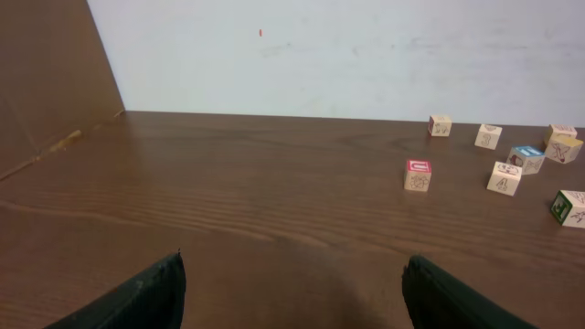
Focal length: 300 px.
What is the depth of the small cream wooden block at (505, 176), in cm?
38.3
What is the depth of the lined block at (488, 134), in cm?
47.0
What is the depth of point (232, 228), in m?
0.346
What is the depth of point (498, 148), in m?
0.481
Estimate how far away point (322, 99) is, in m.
0.592
